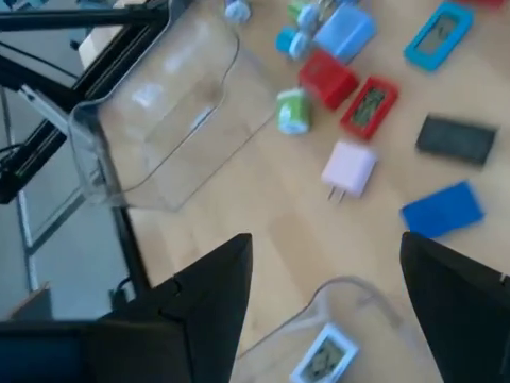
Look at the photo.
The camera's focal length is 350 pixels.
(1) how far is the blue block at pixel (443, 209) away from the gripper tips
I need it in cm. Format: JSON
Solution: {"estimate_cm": 22.6}
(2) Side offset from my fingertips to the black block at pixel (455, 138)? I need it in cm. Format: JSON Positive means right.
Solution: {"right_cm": 13.1}
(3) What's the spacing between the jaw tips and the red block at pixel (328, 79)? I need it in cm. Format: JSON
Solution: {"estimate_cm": 30.3}
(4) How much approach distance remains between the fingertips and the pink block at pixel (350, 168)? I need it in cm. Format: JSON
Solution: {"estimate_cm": 23.1}
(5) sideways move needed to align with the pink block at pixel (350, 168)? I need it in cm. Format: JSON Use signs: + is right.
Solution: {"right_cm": 4.0}
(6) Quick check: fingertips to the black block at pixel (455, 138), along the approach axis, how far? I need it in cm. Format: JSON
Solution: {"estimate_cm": 21.2}
